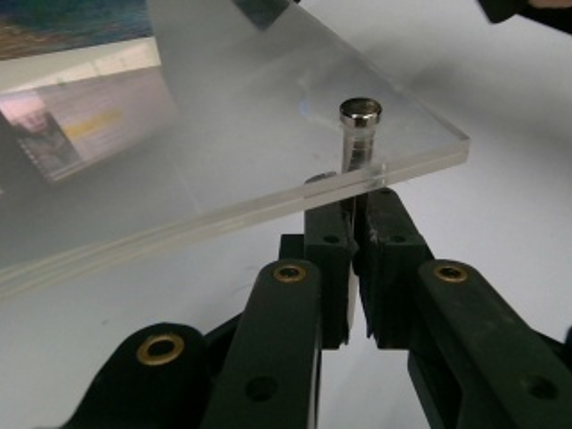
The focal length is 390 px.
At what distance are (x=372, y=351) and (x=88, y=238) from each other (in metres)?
0.125

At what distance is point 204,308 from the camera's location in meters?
0.151

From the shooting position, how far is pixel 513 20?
37.3cm

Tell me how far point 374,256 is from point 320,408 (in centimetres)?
7.8

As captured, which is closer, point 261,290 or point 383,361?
point 261,290

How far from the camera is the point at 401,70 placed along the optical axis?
281mm

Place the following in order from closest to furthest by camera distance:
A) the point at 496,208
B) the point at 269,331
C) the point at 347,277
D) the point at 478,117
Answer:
the point at 269,331 → the point at 347,277 → the point at 496,208 → the point at 478,117

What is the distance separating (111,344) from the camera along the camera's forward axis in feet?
0.459

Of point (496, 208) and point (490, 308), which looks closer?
point (490, 308)

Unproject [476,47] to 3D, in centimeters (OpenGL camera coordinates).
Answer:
(16.7, 14.6, -32.3)

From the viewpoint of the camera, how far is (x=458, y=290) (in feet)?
0.213

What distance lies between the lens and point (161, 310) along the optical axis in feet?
0.490

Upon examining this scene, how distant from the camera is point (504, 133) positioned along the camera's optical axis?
0.248 m

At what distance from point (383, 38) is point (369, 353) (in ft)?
0.853

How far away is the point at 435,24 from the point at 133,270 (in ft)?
1.091

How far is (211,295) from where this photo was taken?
15.4 centimetres

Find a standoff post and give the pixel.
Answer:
(358, 142)

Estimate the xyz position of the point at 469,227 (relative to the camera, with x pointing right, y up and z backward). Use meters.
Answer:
(0.094, -0.007, -0.191)
